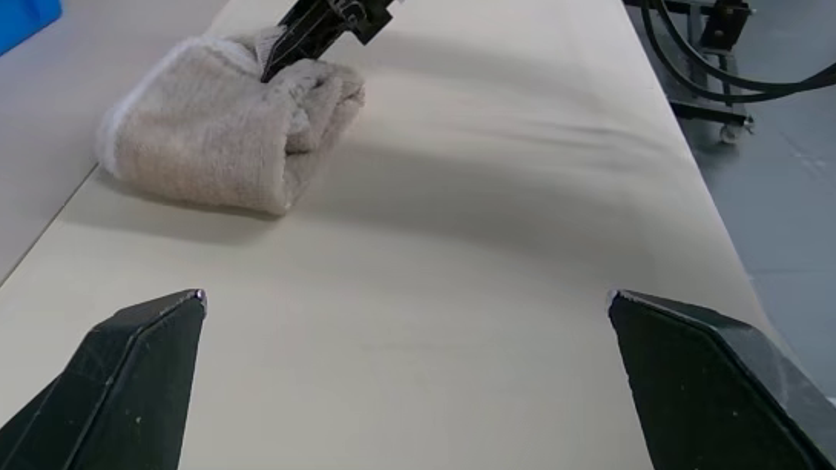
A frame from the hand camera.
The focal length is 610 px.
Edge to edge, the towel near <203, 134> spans 117 mm.
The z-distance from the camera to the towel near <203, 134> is 333 mm.
